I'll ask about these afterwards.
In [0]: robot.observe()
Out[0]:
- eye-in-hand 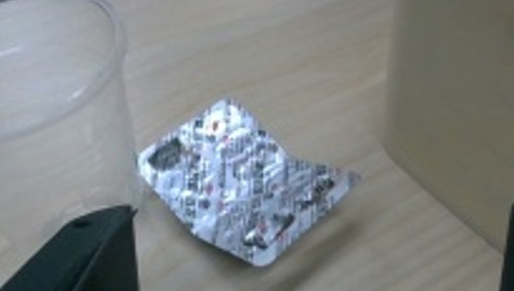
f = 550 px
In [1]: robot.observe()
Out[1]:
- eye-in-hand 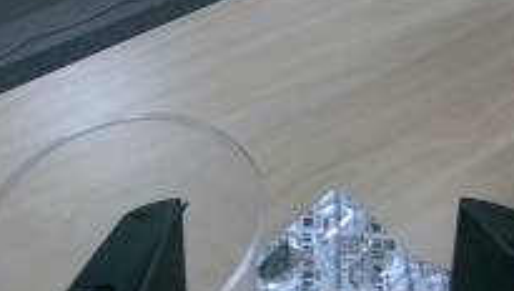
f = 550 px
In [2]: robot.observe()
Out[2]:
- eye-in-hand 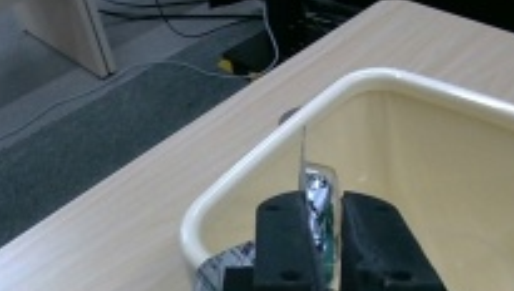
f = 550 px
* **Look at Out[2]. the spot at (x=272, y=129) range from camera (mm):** 494
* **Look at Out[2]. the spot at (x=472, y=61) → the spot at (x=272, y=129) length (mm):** 215
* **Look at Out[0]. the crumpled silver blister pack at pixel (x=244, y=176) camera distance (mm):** 233
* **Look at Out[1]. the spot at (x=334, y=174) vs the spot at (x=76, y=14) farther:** spot at (x=76, y=14)
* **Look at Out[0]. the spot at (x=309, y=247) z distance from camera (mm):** 217
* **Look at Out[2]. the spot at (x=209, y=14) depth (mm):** 2028
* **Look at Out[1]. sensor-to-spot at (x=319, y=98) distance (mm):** 286
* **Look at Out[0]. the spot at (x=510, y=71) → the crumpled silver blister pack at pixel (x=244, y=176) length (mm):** 112
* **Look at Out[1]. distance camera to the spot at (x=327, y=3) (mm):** 344
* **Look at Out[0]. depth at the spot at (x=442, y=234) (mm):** 217
